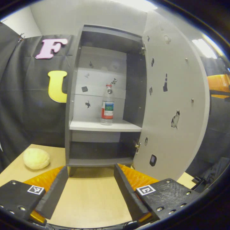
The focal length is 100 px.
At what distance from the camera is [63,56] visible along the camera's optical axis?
76.6 centimetres

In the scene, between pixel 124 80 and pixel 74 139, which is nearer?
pixel 74 139

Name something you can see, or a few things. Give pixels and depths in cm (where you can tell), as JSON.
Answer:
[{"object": "bench", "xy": [88, 198]}, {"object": "bottle", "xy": [107, 105], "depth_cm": 52.0}, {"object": "cabinet", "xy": [74, 96]}]

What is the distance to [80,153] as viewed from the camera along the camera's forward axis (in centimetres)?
53.0

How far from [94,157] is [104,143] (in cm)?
24.0

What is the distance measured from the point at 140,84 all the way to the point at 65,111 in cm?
65.9

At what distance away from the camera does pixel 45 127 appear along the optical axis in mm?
747

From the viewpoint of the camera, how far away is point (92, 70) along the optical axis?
686 millimetres

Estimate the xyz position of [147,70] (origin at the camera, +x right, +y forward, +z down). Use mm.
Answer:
(192, 485, -268)

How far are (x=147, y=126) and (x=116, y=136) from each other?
381 millimetres

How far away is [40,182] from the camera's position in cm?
6.8

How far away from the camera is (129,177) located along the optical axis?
10.8cm

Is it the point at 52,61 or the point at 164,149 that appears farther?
the point at 52,61

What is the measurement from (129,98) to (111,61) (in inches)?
15.03

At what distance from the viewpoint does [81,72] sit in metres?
0.659

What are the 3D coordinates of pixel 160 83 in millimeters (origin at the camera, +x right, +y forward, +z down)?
(206, 394, -150)

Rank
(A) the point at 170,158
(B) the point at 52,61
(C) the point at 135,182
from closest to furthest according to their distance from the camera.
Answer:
(C) the point at 135,182 → (A) the point at 170,158 → (B) the point at 52,61

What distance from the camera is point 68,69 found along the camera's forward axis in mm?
796
